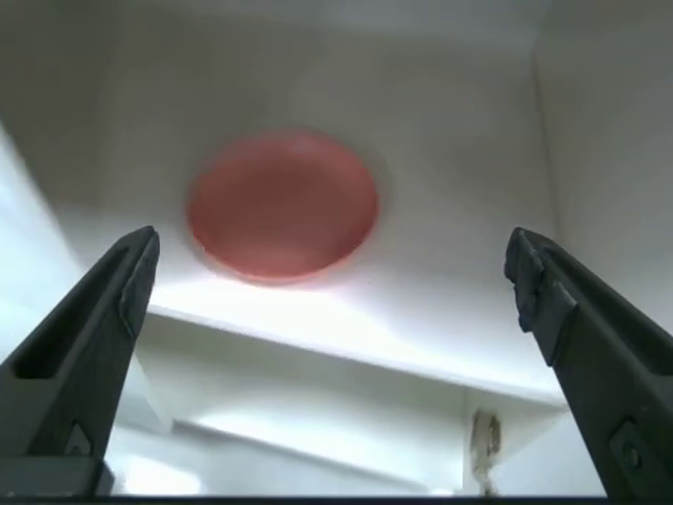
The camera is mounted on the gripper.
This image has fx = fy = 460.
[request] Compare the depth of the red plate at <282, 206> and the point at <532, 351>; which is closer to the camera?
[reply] point at <532, 351>
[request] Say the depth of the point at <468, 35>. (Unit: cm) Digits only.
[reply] 57.3
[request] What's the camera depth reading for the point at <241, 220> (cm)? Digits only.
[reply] 39.3
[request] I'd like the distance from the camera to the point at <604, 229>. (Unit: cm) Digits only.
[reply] 32.6
